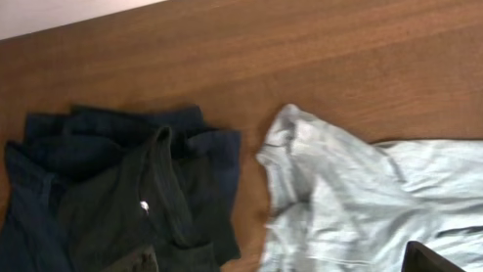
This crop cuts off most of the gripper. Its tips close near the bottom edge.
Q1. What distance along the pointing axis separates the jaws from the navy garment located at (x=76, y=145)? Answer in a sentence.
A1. The remaining forward travel before the fingers are even with the navy garment located at (x=76, y=145) is 11.1 inches.

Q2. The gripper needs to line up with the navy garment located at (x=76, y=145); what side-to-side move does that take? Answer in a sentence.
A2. The left-right offset of the navy garment located at (x=76, y=145) with respect to the end effector is 10.1 inches to the left.

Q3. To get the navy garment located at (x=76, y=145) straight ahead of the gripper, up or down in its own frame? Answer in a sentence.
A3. To aim directly at the navy garment located at (x=76, y=145), the end effector must shift, in its own frame, down.

